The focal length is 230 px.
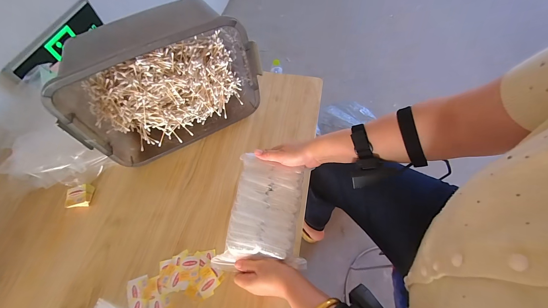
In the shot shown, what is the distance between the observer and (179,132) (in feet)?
1.923

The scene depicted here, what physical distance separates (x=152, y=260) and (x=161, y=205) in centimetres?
11.4

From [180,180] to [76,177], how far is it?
0.226 m

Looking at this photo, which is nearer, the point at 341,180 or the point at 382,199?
the point at 382,199

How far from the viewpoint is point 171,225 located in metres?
0.506

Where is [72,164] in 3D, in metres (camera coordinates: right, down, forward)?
(-0.444, 0.023, 0.516)

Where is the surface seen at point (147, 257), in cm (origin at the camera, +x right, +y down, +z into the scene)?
(-25.7, 21.1, 47.5)

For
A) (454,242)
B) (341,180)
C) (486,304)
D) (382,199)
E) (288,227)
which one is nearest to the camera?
(486,304)

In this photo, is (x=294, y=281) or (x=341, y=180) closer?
(x=294, y=281)

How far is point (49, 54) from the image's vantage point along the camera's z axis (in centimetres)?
66.7

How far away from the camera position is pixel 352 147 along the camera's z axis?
38.9 centimetres

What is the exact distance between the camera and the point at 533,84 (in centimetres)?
20.4

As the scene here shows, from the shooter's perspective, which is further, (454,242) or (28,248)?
(28,248)

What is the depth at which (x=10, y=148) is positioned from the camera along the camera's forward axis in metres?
0.536

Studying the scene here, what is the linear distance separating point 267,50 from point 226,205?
1.241 m

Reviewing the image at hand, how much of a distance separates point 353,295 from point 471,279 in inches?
8.26

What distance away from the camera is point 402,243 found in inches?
17.88

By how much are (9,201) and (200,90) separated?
19.28 inches

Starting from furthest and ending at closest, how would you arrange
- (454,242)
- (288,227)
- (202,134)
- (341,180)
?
(202,134), (341,180), (288,227), (454,242)

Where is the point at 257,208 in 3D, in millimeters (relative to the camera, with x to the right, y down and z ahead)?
(-30, 100, 429)

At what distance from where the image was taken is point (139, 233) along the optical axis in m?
0.499

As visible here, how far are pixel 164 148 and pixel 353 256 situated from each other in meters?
0.793

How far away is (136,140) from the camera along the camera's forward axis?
599 millimetres
